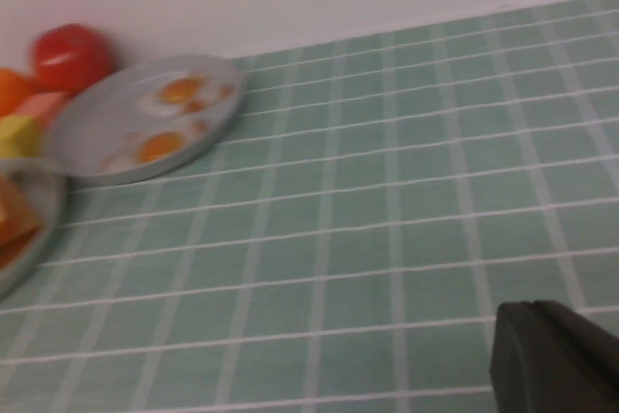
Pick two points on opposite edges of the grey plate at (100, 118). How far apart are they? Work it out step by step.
Actual size ≈ 18.7 cm
Edges: (46, 156), (244, 85)
Size in pixels = √((244 − 46)² + (156 − 85)²) = 210 px
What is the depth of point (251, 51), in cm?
55.7
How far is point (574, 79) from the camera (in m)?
0.415
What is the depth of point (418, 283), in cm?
30.9
